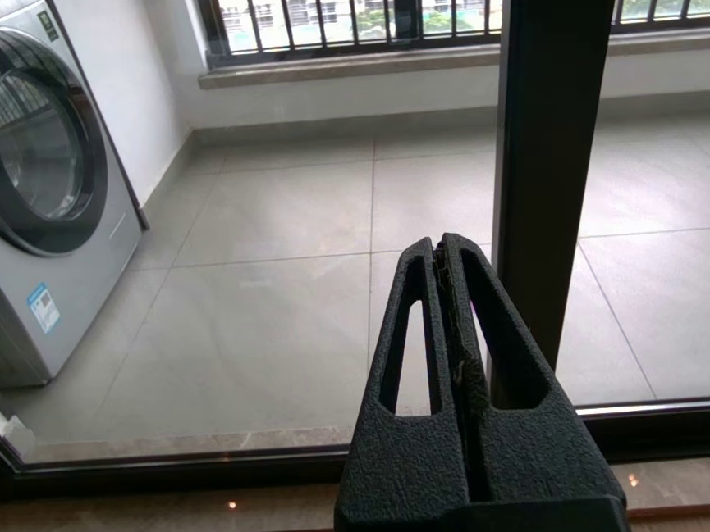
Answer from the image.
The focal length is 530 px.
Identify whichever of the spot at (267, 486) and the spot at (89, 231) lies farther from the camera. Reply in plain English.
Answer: I think the spot at (89, 231).
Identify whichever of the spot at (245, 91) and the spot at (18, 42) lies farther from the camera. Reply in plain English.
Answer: I think the spot at (245, 91).
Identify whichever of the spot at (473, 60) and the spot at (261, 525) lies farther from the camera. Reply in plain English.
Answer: I think the spot at (473, 60).
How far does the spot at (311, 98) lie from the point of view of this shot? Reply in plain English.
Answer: About 2.19 m.
